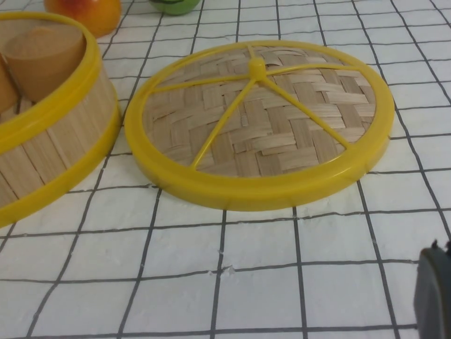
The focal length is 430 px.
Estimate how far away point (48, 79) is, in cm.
34.3
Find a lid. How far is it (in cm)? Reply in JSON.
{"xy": [258, 120], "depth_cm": 32.1}
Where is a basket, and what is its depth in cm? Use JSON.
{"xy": [40, 141], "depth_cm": 28.7}
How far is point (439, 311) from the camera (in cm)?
10.1
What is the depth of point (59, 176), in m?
0.31
